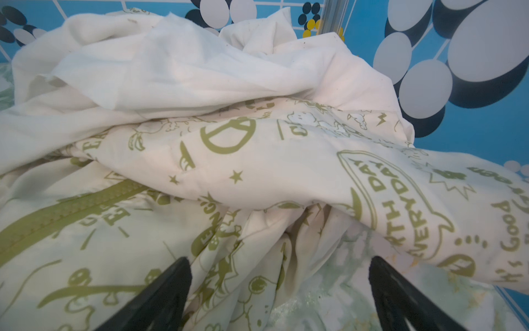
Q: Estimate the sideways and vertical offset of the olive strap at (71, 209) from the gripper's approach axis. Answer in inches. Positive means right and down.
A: [-4.3, -0.8]
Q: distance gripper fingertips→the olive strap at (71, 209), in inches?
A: 4.4
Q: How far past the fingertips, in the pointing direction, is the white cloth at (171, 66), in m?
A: 0.076
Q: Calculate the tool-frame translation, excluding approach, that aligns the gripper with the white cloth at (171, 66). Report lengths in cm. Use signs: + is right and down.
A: [-6.9, -8.5]
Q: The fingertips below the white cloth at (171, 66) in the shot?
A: yes
